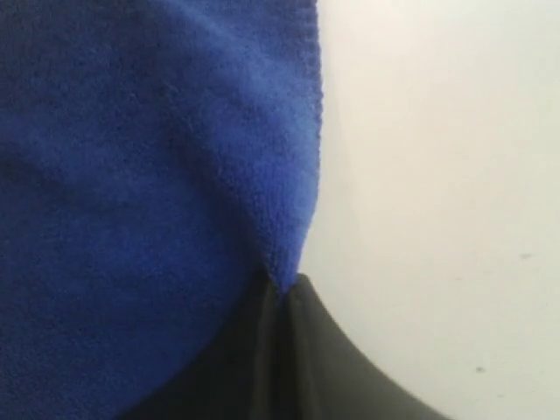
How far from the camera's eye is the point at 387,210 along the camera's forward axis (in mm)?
143

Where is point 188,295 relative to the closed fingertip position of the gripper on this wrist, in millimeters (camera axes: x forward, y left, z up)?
(13, 27, 0)

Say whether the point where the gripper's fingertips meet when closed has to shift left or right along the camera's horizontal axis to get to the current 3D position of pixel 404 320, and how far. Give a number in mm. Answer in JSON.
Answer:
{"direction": "right", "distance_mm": 42}

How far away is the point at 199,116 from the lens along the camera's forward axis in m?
0.132

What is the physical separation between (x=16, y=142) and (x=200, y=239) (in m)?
0.065

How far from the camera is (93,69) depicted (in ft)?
0.453

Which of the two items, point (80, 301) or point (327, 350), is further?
point (80, 301)

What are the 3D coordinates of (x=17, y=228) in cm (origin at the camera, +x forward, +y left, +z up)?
(13.5, 8.1, -1.1)

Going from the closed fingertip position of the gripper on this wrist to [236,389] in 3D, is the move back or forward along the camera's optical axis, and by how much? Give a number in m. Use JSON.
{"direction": "back", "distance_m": 0.055}

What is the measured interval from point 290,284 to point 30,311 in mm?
84

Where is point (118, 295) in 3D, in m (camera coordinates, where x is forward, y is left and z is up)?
(0.133, 0.049, -0.032)

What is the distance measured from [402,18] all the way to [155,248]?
0.110 m

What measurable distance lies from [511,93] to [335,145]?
61 millimetres

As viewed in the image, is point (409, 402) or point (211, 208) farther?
point (211, 208)

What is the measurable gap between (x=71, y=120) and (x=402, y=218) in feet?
0.364

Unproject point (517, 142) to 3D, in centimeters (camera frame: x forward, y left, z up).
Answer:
(14.5, -7.9, 1.7)

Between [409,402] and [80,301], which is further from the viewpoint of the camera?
[80,301]

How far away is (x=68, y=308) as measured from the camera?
13.3 cm

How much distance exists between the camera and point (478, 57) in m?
0.145

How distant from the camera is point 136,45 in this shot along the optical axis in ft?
0.449

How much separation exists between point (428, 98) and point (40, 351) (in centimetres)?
14.6

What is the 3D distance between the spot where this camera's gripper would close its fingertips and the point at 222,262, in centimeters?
2.3

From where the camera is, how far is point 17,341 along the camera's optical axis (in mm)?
131

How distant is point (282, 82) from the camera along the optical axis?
0.435 feet

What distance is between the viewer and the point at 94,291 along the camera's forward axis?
0.133 metres
